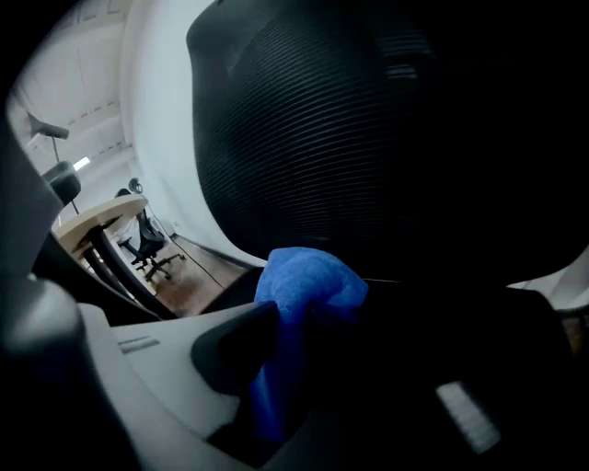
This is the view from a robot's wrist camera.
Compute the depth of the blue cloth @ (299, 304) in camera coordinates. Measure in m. About 0.093 meters.
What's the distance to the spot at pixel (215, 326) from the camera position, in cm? About 5.3 centimeters.
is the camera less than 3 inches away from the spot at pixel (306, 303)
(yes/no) No.
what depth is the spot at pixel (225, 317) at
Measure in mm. About 62 millimeters.
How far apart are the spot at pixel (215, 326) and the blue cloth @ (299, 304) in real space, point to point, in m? About 0.057 meters.
